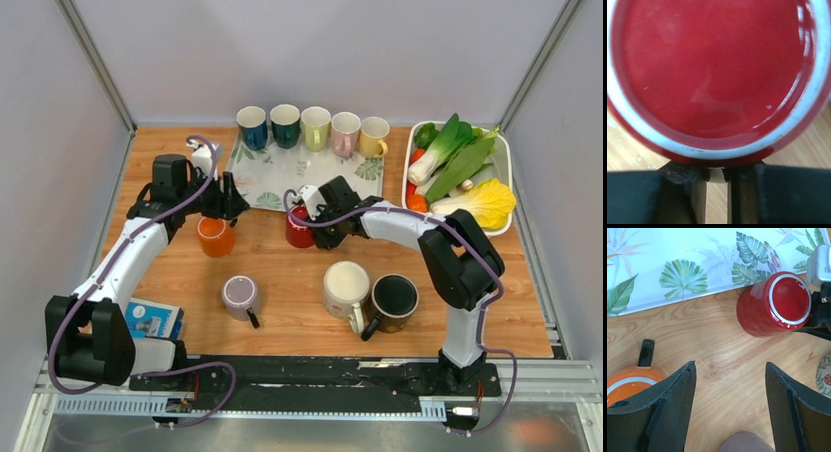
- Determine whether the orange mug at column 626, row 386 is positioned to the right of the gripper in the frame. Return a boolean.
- False
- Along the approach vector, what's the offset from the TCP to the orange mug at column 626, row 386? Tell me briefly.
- 0.7 centimetres in the pointing direction.
